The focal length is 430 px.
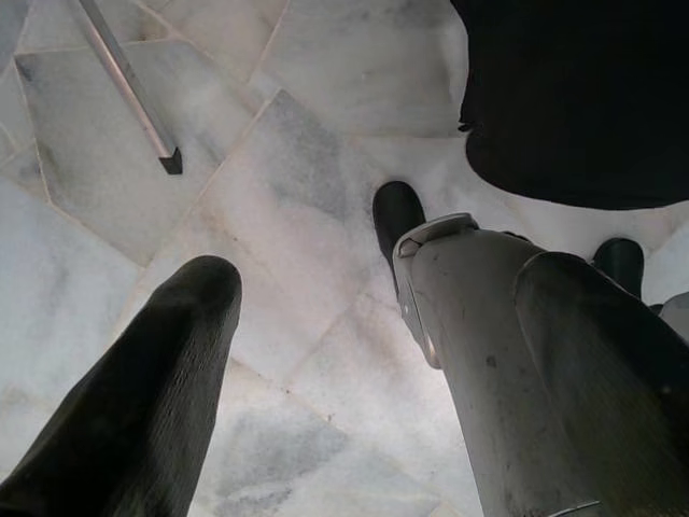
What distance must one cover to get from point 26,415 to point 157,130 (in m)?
0.509

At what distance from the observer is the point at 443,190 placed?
579 millimetres

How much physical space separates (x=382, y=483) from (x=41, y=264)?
23.41 inches

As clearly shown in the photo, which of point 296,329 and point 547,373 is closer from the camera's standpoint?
point 547,373

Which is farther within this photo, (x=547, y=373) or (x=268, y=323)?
(x=268, y=323)

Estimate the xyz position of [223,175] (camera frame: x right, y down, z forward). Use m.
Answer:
(-0.167, -0.117, 0.583)

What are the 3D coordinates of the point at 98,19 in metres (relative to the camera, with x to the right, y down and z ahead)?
(-0.238, -0.232, 0.410)

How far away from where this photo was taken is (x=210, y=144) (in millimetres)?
576

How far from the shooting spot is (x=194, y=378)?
0.231ft

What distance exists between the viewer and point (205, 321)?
0.075m

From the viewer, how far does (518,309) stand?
102 mm

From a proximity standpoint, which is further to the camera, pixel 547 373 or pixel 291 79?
pixel 291 79

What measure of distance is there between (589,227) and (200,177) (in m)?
0.527

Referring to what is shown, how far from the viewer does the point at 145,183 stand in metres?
0.587

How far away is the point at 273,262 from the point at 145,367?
54.6 centimetres

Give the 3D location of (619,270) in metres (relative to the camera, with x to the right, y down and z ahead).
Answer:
(0.359, 0.013, 0.564)

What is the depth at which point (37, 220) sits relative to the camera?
1.989 ft

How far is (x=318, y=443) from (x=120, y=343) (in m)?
0.629

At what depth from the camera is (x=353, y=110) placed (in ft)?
1.854

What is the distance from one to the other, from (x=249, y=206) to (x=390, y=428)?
1.241ft

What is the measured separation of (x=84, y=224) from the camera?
23.76 inches
